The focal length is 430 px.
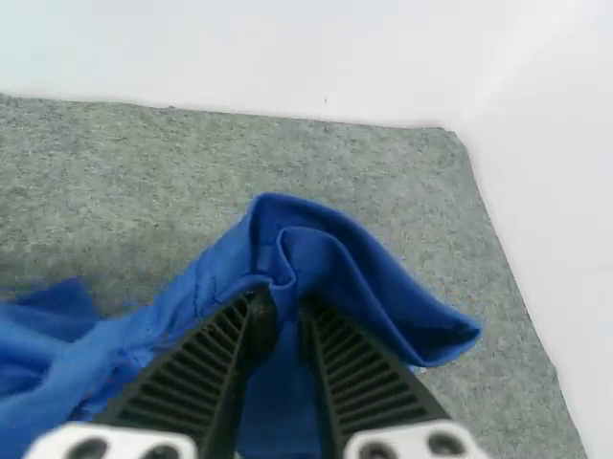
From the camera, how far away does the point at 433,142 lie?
53.2 centimetres

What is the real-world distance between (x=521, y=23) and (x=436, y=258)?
0.810 feet

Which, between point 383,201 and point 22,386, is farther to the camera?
point 383,201

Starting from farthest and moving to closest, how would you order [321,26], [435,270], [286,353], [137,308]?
[435,270] > [321,26] > [137,308] > [286,353]

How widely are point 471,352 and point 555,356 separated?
0.098m

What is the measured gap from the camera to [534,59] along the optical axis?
45.4 centimetres

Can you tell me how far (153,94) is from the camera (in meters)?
0.404

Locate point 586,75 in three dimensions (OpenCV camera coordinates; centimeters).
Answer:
(25.8, -14.8, 41.2)

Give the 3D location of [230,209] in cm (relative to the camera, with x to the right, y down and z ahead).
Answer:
(-7.8, -1.8, 39.4)

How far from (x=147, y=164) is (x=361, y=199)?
0.210m

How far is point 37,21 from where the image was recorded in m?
0.319

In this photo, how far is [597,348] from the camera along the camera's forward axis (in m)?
0.409

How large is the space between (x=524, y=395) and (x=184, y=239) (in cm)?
34.8

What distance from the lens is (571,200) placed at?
16.92 inches

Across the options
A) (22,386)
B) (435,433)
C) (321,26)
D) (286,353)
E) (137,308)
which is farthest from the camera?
(321,26)

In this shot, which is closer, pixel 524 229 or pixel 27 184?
pixel 27 184

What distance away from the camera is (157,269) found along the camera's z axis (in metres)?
0.347

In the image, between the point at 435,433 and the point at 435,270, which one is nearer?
the point at 435,433

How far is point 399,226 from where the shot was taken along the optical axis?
1.494 feet

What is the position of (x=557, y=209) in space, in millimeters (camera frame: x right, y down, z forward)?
(247, -21, 443)

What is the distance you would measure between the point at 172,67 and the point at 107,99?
70mm

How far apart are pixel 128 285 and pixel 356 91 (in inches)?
11.68

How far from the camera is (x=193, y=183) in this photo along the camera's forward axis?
1.287 feet
